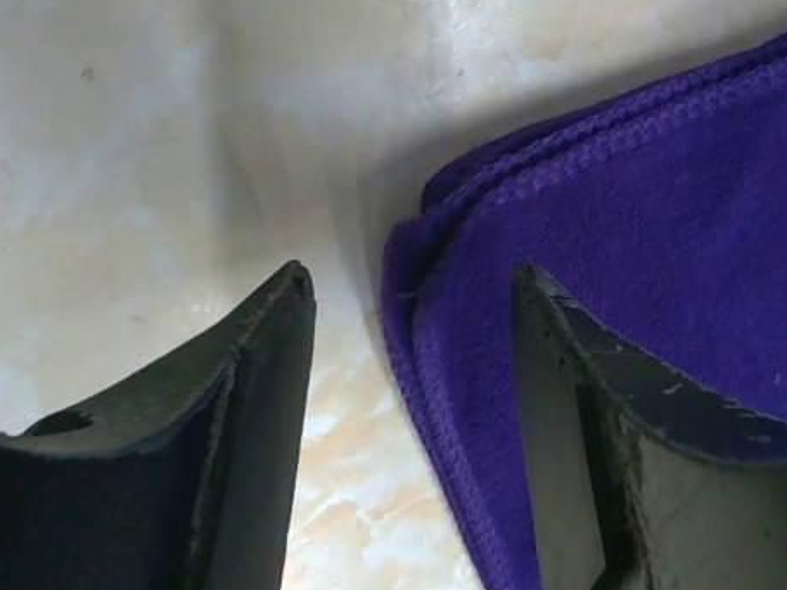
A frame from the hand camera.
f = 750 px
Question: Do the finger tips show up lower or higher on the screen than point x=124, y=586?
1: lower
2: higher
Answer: 2

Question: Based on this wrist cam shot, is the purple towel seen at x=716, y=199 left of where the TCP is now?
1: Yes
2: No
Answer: 2

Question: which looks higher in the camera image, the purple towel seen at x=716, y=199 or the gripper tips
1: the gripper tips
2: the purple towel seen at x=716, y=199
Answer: 2

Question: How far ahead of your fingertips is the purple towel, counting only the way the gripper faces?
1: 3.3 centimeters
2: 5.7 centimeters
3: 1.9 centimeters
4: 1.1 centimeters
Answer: 1

